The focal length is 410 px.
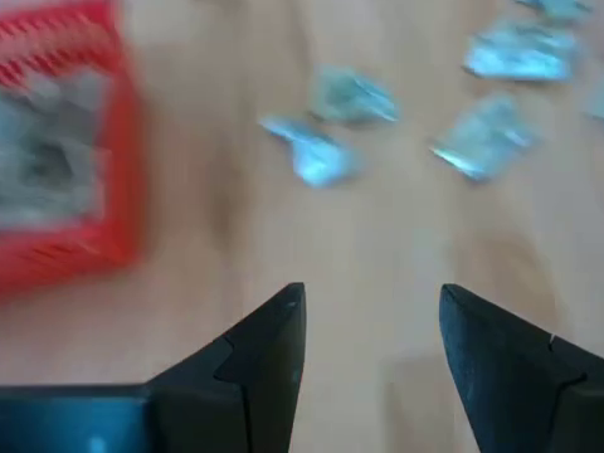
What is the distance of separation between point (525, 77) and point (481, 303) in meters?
0.21

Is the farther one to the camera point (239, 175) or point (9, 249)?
point (239, 175)

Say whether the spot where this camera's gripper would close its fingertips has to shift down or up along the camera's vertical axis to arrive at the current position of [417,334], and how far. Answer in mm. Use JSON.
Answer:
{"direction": "down", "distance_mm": 26}

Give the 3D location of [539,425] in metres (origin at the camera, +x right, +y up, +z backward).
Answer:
(0.037, -0.031, -0.060)

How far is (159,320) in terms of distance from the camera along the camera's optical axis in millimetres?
187

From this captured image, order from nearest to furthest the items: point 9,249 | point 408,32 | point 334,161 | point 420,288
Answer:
point 9,249 → point 420,288 → point 334,161 → point 408,32

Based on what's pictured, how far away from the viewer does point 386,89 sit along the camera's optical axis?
0.801 feet

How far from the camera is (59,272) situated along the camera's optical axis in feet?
0.61

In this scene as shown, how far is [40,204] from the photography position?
19.3cm

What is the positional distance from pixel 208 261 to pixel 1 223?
3.53 inches

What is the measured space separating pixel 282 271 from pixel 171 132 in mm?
112

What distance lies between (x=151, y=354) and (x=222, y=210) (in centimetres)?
7.5

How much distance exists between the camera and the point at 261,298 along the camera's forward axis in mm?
186

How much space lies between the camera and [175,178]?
0.741ft

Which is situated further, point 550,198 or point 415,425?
point 550,198

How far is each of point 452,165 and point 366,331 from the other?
10.1 cm

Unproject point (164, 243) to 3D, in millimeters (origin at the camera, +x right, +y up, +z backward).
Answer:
(-67, -8, -206)

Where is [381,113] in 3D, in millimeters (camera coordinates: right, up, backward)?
(45, 63, -227)

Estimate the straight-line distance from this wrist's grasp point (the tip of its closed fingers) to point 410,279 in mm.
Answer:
81

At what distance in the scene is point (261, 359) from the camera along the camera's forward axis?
0.07 m

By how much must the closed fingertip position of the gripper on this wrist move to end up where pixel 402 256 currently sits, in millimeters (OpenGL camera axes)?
(28, 6, -81)

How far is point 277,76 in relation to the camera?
0.850 feet

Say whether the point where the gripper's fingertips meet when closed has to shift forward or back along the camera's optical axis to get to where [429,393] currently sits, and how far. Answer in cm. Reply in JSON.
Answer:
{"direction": "forward", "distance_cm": 5.0}

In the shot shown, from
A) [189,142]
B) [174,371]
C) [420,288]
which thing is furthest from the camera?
[189,142]

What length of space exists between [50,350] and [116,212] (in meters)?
0.07

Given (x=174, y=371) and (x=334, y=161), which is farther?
(x=334, y=161)

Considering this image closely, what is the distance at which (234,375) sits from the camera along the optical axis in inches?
2.41
